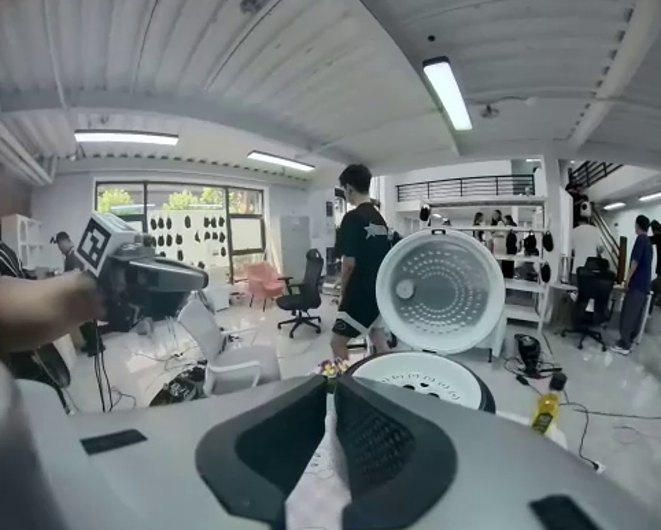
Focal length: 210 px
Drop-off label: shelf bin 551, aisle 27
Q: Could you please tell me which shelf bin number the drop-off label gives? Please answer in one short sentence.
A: The label gives shelf bin 551.
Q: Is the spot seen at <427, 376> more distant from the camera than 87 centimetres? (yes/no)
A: no
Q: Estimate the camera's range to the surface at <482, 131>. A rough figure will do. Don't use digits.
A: two hundred thirty-one centimetres
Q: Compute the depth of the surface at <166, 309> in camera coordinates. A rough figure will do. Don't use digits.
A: twenty-six centimetres
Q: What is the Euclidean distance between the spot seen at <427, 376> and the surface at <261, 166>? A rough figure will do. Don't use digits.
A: four hundred seventy-nine centimetres
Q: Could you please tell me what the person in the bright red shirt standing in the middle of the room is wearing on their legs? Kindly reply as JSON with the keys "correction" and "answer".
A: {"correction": "The person in the middle of the room is wearing a black shirt, not a bright red one.", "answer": "shorts"}
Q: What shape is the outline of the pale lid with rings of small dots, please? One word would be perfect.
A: Round
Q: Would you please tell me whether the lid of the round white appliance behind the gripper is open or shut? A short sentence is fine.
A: The lid is open.
